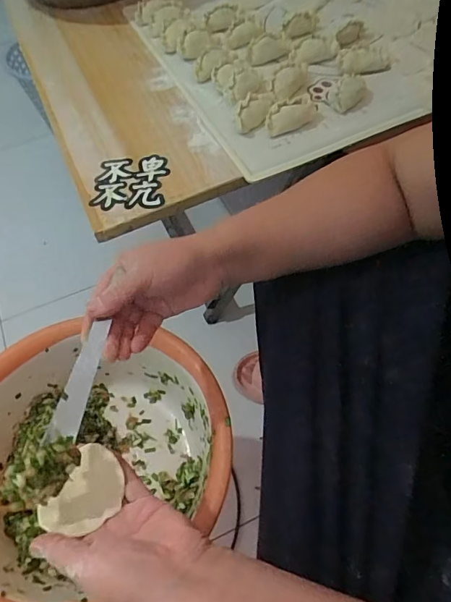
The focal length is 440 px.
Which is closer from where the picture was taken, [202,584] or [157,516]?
[202,584]

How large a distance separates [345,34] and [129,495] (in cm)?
55.3

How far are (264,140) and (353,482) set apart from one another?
1.116 feet

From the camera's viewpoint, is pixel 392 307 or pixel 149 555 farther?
pixel 392 307

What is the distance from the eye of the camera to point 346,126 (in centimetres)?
47.0

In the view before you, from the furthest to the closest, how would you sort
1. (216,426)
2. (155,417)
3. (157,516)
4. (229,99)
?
(155,417) → (229,99) → (216,426) → (157,516)

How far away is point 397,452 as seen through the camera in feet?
1.153

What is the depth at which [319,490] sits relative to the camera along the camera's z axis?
0.344 m

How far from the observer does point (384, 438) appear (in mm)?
358

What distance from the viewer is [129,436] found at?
21.37 inches

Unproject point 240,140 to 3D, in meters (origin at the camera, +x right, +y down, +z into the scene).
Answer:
(0.016, -0.170, 0.472)

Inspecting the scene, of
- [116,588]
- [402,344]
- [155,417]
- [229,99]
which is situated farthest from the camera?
[155,417]

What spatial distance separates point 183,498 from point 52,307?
2.202 ft

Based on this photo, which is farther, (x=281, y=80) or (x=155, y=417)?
(x=155, y=417)

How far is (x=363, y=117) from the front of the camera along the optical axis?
480mm

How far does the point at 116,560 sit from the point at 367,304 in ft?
0.932

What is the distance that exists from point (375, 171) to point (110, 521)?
1.178 ft

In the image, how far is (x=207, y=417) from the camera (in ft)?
1.507

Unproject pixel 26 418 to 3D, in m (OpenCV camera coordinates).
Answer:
(-0.234, 0.138, 0.522)

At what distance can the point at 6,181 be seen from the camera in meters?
1.031

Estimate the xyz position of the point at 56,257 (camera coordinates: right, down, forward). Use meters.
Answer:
(-0.435, -0.110, 1.140)

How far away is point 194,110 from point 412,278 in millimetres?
301

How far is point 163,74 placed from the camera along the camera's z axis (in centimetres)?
55.3
